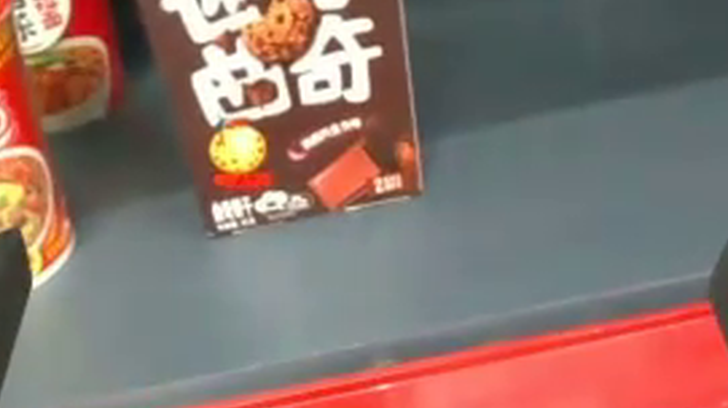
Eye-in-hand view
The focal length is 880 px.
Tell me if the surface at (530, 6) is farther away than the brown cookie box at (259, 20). yes
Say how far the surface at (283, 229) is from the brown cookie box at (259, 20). 8.5 cm
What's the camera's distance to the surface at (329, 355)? 29.3 cm
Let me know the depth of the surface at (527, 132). 39.5 cm
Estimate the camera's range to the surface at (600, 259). 31.8 cm
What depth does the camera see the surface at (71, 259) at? 35.7 cm
